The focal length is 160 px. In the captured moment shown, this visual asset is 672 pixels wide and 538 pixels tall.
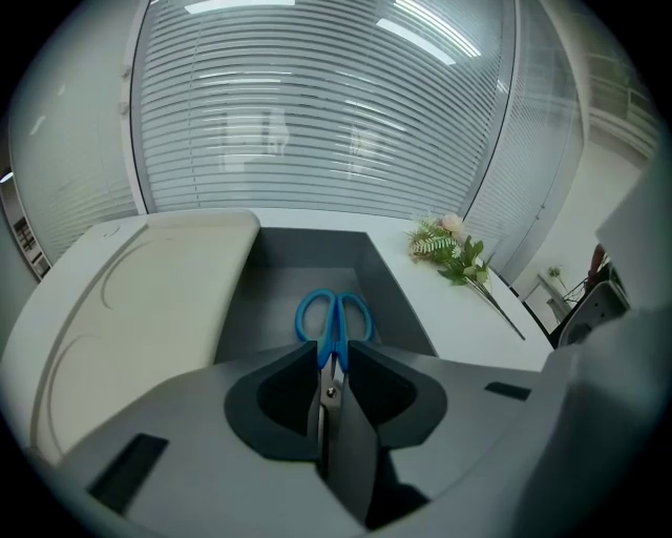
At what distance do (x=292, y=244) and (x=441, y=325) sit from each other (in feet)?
0.725

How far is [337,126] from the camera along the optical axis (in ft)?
0.988

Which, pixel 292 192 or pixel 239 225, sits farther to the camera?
pixel 292 192

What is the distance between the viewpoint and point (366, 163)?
1.235 ft

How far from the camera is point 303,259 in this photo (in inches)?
7.60

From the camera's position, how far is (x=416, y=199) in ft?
1.591

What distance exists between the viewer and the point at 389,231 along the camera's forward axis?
37.8 cm

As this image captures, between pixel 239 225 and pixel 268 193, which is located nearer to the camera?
pixel 239 225

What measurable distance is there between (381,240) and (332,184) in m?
0.206

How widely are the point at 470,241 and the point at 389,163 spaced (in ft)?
0.974

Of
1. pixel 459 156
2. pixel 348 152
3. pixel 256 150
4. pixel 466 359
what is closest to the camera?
pixel 466 359

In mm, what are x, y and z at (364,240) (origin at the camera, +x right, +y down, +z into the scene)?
(34, -34, 186)

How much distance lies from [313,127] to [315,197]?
17.4 centimetres

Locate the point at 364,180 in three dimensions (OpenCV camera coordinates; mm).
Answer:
(81, -246, 406)

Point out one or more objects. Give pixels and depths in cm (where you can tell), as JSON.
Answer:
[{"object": "scissors", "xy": [334, 326]}, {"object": "container", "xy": [392, 284], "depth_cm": 13.8}]

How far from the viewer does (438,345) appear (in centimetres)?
16.4

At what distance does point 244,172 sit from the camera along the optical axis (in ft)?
1.043

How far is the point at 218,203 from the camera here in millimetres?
344
